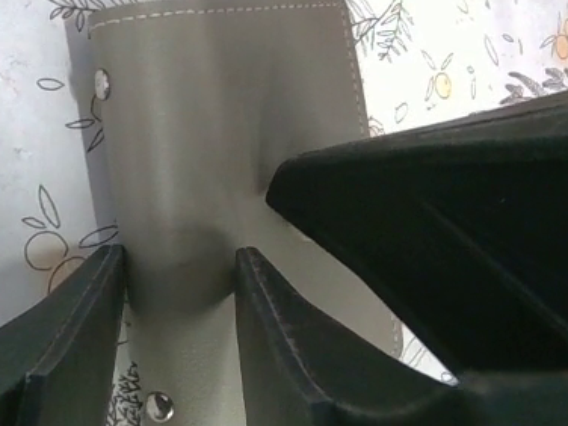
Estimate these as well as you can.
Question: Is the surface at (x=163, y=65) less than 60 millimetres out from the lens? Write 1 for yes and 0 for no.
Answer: 0

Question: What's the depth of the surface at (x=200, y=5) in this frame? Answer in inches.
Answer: 6

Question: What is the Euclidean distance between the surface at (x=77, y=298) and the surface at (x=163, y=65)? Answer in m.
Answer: 0.06

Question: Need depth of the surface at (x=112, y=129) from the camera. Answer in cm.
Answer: 14

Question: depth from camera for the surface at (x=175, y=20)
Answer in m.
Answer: 0.14

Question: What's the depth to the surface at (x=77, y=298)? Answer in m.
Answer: 0.11

